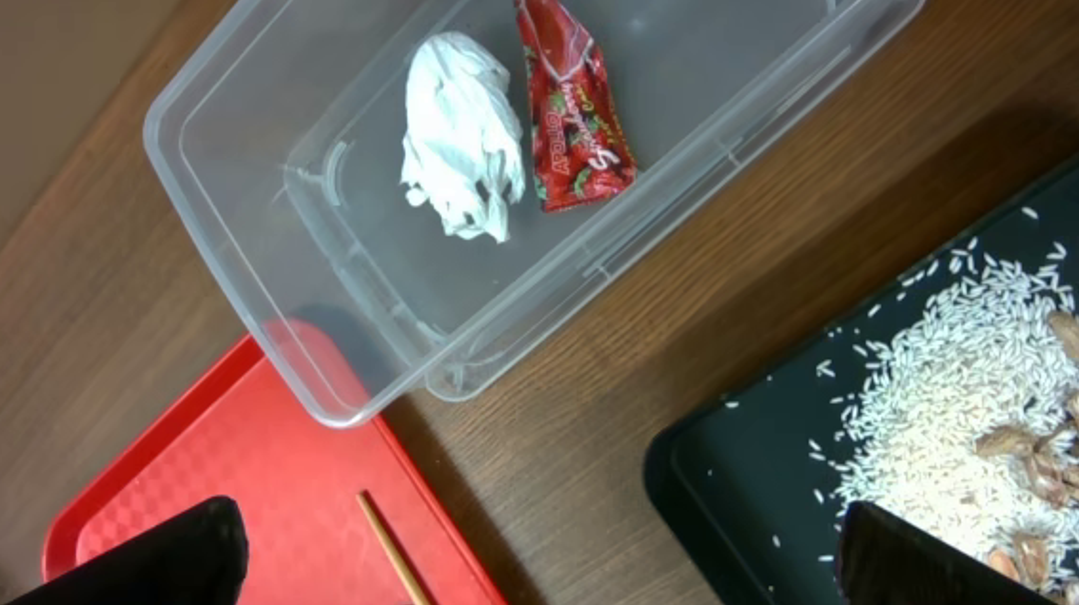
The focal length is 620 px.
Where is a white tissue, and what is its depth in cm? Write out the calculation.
Location: (461, 134)
Opposite edges: (460, 238), (470, 39)
Size in pixels = √((470 − 460)² + (238 − 39)²) = 199 px
Real size ≈ 10.2 cm
Depth = focal length × real size ÷ size in pixels = 620 × 10.2 ÷ 199 = 31.8 cm
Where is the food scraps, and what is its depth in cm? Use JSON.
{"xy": [967, 390], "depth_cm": 27.5}
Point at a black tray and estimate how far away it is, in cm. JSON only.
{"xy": [737, 476], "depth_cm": 30.5}
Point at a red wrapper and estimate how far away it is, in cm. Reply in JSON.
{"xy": [566, 86], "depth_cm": 31.5}
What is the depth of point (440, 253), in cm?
35.2
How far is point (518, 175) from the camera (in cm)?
32.6
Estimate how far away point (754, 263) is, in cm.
30.4
